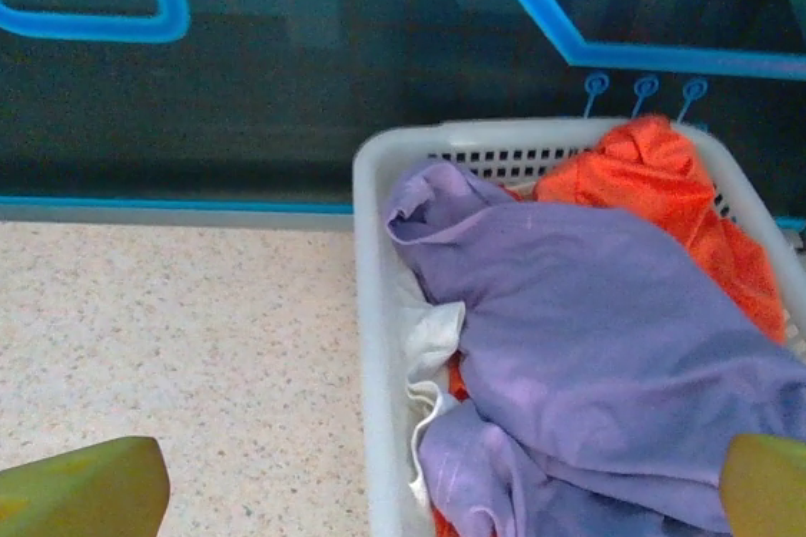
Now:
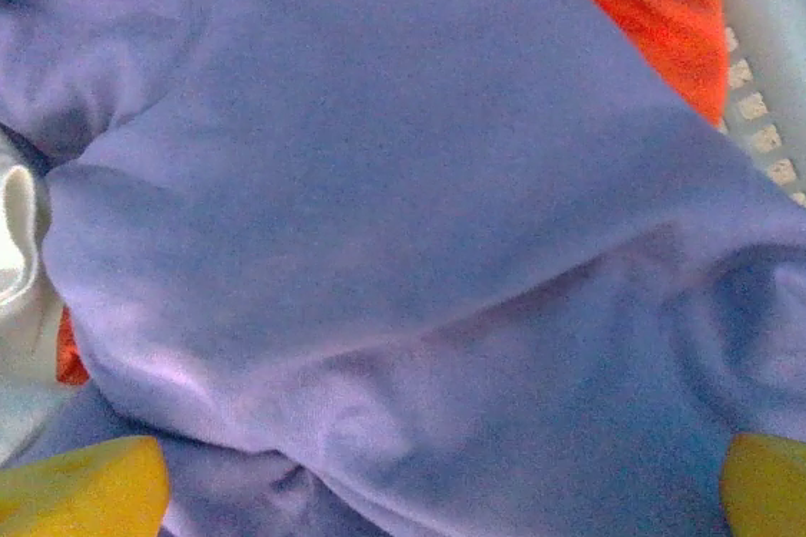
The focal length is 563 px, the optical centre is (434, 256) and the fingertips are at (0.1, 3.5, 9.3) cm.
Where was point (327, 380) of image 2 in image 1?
[589, 409]
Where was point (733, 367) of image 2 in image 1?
[787, 429]
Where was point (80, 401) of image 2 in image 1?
[466, 406]
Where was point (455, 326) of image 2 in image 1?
[651, 394]
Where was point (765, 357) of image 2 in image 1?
[801, 425]
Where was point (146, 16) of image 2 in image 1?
[513, 259]
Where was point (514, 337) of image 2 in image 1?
[680, 402]
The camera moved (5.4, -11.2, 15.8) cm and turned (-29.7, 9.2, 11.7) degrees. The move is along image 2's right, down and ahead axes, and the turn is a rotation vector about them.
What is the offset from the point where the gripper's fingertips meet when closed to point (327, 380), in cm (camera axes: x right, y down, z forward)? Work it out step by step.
In image 1: (589, 409)
Lens distortion: small
With the camera's turn undone = (589, 409) rotated by (29.7, -9.2, -11.7) degrees = (492, 87)
Disparity in y = 87 − 380 = -293 px
Pixels from centre = 87 − 256 = -169 px
Depth = (focal length × move down − pixels from centre × move ahead) / disparity = (563 × (-11.2) − (-169) × 15.8) / (-293) = (-6305.6 − (-2670.2)) / (-293) = -3635.4 / (-293) = 12.4 cm
Right of the camera = (x − centre x) × depth / focal length = (327 − 434) × 12.4 / 563 = -2.4 cm
Down from the camera = (y − centre y) × depth / focal length = (380 − 256) × 12.4 / 563 = 2.7 cm
From the fingertips = (right, down, depth) − fingertips = (-2.4, 2.7, 12.4) − (0.1, 3.5, 9.3) = (-2.5, -0.8, 3.1) cm
If I closed now, would that point be between the fingertips? no
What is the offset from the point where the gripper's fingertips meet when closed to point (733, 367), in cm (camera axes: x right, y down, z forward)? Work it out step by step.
In image 1: (787, 429)
Lens distortion: small
With the camera's turn undone = (787, 429) rotated by (29.7, -9.2, -11.7) degrees = (670, 68)
Disparity in y = 68 − 367 = -299 px
Pixels from centre = 68 − 256 = -188 px
Depth = (focal length × move down − pixels from centre × move ahead) / disparity = (563 × (-11.2) − (-188) × 15.8) / (-299) = (-6305.6 − (-2970.4)) / (-299) = -3335.2 / (-299) = 11.2 cm
Right of the camera = (x − centre x) × depth / focal length = (733 − 434) × 11.2 / 563 = 5.9 cm
Down from the camera = (y − centre y) × depth / focal length = (367 − 256) × 11.2 / 563 = 2.2 cm
From the fingertips = (right, down, depth) − fingertips = (5.9, 2.2, 11.2) − (0.1, 3.5, 9.3) = (5.8, -1.3, 1.9) cm
If I closed now, would that point be between the fingertips? no
